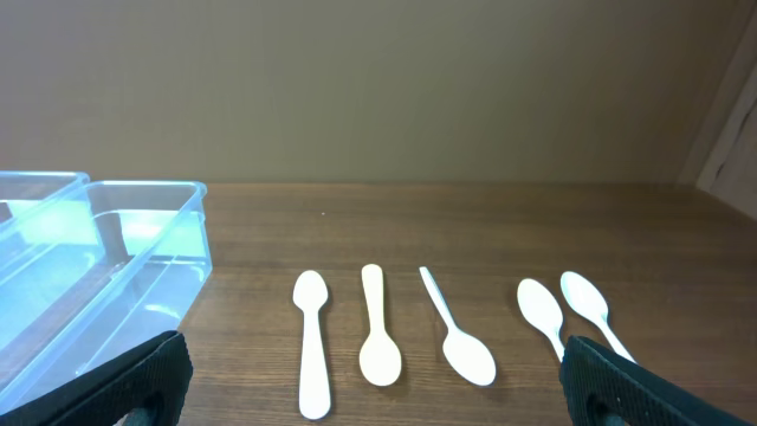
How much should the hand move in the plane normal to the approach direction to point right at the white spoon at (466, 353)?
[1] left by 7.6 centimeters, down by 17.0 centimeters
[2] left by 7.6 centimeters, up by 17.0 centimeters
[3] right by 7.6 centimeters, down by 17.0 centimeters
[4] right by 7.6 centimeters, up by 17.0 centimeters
3
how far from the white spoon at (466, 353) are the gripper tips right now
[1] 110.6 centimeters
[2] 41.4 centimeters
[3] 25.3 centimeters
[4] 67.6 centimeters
3
